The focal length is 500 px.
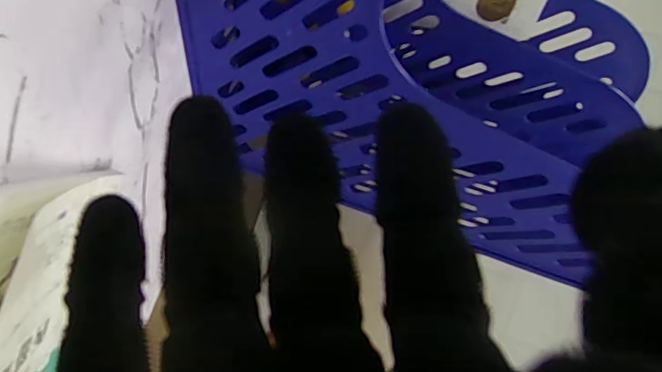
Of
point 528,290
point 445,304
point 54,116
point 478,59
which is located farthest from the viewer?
point 528,290

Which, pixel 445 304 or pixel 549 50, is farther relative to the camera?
pixel 549 50

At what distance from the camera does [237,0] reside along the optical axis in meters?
0.277

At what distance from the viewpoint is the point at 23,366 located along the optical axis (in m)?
0.282

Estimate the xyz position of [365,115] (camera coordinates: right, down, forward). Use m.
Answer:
(0.019, -0.042, 0.306)

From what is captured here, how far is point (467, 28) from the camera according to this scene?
0.331 metres

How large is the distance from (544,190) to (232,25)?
0.200m

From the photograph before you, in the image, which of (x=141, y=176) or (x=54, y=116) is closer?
(x=54, y=116)

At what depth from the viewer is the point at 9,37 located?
198 mm

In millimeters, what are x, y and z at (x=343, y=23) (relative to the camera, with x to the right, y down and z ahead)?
(6, -85, 263)

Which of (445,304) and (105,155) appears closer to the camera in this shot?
(445,304)

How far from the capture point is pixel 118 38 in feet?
0.945

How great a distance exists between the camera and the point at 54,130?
0.252 metres

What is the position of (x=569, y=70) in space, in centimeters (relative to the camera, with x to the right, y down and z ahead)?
(14.1, -7.0, 32.8)

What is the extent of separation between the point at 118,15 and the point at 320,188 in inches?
9.06

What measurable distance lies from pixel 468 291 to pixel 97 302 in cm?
7.2

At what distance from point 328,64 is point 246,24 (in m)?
0.053

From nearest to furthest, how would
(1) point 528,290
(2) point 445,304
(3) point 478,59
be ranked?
(2) point 445,304
(3) point 478,59
(1) point 528,290

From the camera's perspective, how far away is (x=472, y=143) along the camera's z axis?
0.946 feet

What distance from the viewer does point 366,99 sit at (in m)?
0.296

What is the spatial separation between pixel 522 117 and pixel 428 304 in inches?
11.05

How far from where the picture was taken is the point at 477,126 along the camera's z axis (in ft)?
0.914

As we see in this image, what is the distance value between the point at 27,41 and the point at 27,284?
0.461 ft
